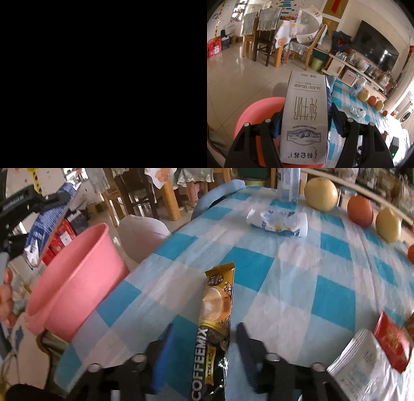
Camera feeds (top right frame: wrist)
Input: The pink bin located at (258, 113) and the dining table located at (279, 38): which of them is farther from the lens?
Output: the dining table
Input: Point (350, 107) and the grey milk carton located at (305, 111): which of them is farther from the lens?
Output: point (350, 107)
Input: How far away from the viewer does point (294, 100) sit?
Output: 9.5 cm
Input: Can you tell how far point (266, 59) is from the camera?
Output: 134.0 cm
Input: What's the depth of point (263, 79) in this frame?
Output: 93.0 cm
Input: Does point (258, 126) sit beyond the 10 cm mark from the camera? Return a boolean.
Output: false
